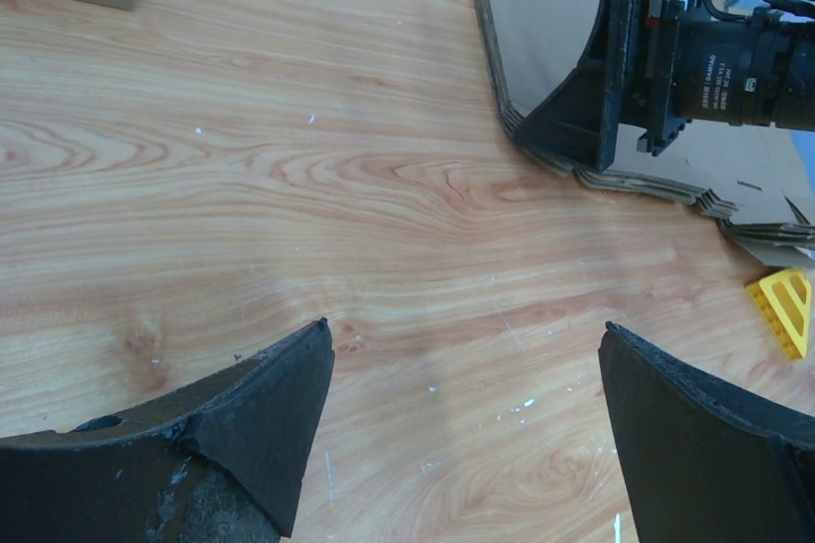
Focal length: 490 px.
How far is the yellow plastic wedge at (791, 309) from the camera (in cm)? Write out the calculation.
Real size ≈ 8.2 cm
Edge pixels: (772, 275), (807, 338)
Size in pixels = √((807 − 772)² + (338 − 275)²) = 72 px
Distance = focal length × real size ÷ size in pixels = 490 × 8.2 ÷ 72 = 55.8 cm
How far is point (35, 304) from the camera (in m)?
0.189
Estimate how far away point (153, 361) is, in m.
0.204
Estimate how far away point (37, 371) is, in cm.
18.3
